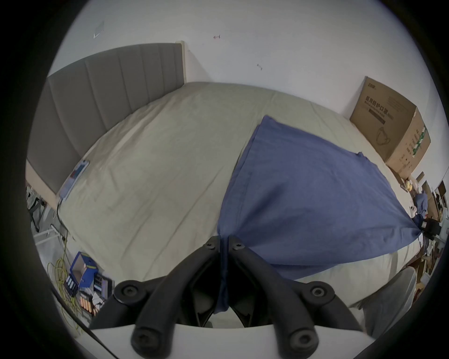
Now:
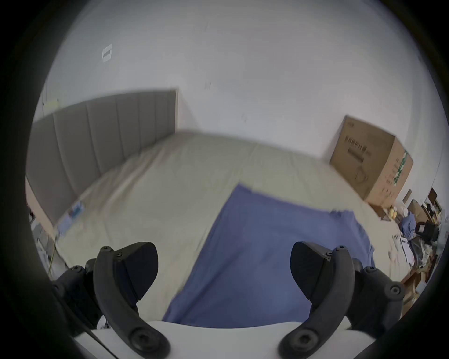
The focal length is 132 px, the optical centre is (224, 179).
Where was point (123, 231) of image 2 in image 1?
[131, 176]
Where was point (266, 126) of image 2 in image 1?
[283, 75]
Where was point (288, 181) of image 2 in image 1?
[315, 124]
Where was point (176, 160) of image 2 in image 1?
[190, 103]
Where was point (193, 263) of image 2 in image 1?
[222, 201]
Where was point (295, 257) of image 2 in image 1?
on the gripper
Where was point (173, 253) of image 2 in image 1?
[195, 190]
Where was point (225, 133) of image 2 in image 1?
[239, 82]
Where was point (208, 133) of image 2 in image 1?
[221, 83]
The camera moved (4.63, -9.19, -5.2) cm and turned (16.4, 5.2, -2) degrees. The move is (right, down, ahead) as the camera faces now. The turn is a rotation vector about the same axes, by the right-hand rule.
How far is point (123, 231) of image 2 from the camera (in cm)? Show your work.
Same point in image 1: (131, 176)
Lens distortion: too large to triangulate
Depth: about 27.8 cm
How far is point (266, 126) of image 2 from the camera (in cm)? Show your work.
Same point in image 1: (283, 75)
Lens distortion: too large to triangulate
Depth: about 101.4 cm
